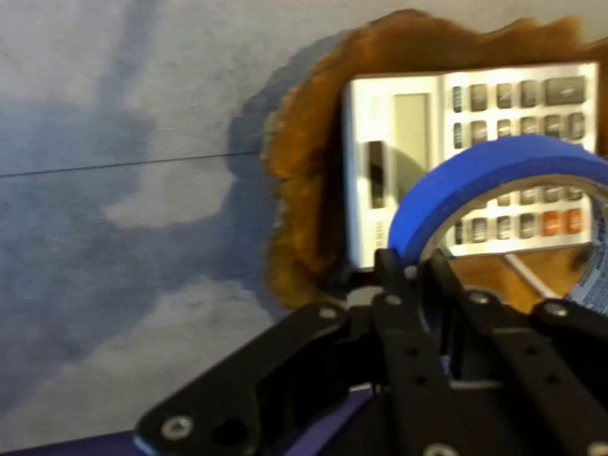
How far do you reckon the tape located at (505, 155) is from the calculator located at (369, 114)? No need to be exact. Reply in plain English.
Answer: Measured in 3D, the distance from the tape located at (505, 155) to the calculator located at (369, 114) is 10 cm.
the depth at the calculator located at (369, 114)? No need to be exact. Reply in plain English.
Answer: The z-distance from the camera to the calculator located at (369, 114) is 24 cm.
Estimate the real-world distance between the spot at (525, 86) and the spot at (178, 196). No need to be exact. Reply in plain English.
Answer: The real-world distance between the spot at (525, 86) and the spot at (178, 196) is approximately 21 cm.
camera to the tape located at (505, 155) distance pls
No need to be exact. Reply in plain English.
Answer: The tape located at (505, 155) is at a depth of 15 cm.
Depth reading at the spot at (525, 86)? No need to be exact. Reply in plain English.
Answer: In this image, the depth of the spot at (525, 86) is roughly 25 cm.
How much extra distance from the camera does the spot at (215, 145) have compared with the spot at (405, 277)? No need to be exact. Reply in plain English.
Answer: The distance from the camera to the spot at (215, 145) exceeds that to the spot at (405, 277) by 14 cm.
